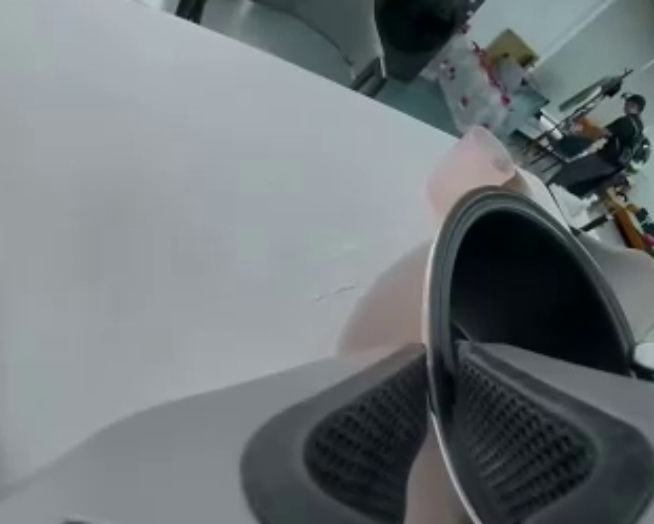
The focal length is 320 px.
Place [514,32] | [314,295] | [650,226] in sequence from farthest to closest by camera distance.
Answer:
[650,226], [514,32], [314,295]

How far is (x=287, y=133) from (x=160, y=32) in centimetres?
18.2

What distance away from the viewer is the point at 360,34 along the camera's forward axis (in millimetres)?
810

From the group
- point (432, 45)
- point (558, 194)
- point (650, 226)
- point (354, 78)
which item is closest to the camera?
point (354, 78)

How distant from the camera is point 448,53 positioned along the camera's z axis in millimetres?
2305

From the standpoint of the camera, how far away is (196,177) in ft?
0.88

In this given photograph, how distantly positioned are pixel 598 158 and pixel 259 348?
4.61 meters

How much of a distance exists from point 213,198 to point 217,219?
19 millimetres

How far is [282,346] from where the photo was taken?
251 millimetres

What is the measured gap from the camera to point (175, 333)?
0.22 metres

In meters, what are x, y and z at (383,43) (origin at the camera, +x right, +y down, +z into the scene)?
(0.308, -1.513, 1.885)

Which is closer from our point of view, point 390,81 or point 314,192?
point 314,192

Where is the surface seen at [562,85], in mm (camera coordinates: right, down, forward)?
(2985, -2288, 2953)

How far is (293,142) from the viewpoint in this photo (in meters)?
0.33

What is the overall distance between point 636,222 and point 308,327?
6.88 meters

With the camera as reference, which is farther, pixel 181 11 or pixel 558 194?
pixel 558 194

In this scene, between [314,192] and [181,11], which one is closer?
[314,192]

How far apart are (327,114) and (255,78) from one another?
9.3cm

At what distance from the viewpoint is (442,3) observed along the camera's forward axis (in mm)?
1547

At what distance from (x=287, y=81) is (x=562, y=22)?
387.0 centimetres

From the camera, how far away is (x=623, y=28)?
6.526ft

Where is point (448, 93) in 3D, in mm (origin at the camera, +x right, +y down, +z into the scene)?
(1026, -1505, 2439)

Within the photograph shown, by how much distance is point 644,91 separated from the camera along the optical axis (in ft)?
8.96
